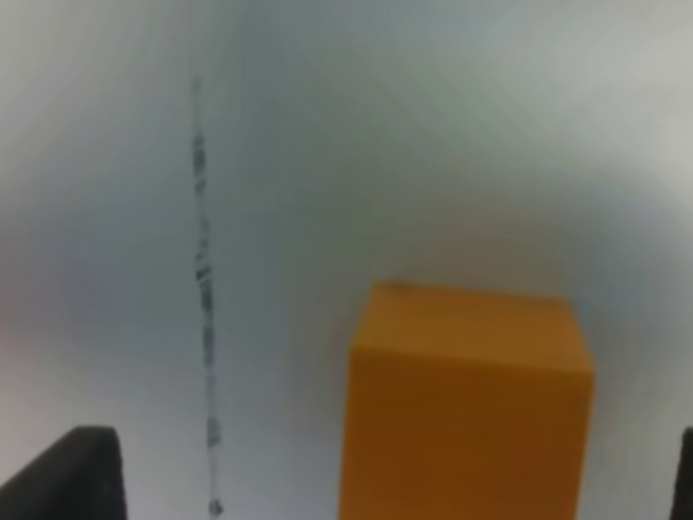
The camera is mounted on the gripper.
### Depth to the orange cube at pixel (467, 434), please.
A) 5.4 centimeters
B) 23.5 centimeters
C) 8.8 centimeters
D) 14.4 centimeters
D)

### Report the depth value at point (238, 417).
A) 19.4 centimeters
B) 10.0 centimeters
A)

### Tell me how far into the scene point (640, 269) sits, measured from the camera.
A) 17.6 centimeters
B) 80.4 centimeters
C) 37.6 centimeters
A)

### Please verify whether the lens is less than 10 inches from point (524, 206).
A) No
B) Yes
B)

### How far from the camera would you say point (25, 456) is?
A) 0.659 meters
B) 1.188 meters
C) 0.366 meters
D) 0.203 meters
D)

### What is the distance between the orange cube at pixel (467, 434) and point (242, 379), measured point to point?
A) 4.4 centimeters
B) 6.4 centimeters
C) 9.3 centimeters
B)

